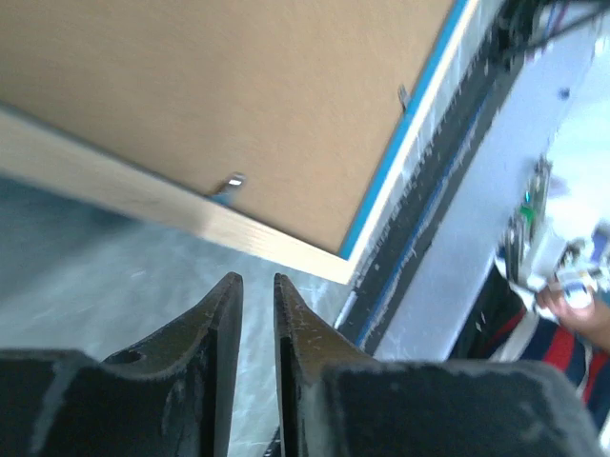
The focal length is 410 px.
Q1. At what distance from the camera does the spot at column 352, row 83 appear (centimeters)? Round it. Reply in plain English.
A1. The spot at column 352, row 83 appears at a camera distance of 23 cm.

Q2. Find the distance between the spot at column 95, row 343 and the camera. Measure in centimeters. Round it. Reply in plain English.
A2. From the lens, the spot at column 95, row 343 is about 16 cm away.

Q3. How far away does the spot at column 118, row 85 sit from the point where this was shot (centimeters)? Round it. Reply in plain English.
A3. The camera is separated from the spot at column 118, row 85 by 13 cm.

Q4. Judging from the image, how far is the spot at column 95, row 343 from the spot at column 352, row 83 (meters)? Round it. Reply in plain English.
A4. The vector from the spot at column 95, row 343 to the spot at column 352, row 83 has a length of 0.18 m.

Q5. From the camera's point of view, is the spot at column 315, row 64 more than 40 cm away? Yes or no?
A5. No

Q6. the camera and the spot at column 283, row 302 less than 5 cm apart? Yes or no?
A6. No

